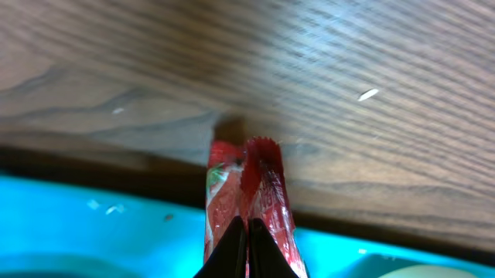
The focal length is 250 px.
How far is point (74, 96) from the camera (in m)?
0.108
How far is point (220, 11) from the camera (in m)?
0.098
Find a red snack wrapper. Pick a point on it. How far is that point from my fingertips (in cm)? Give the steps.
Where the fingertips would meet: pixel (245, 228), depth ~ 9.5 cm
Red snack wrapper: pixel (246, 192), depth ~ 10.0 cm
Forward = object depth - fingertip depth = 10.0 - 9.5 = 0.5 cm
Right of the fingertips ~ 0.0 cm
Down from the fingertips ~ -1.3 cm
Straight-line distance = sqrt(forward**2 + right**2 + down**2) = sqrt(0.5**2 + 0.0**2 + (-1.3)**2) = 1.4 cm
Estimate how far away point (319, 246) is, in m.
0.142
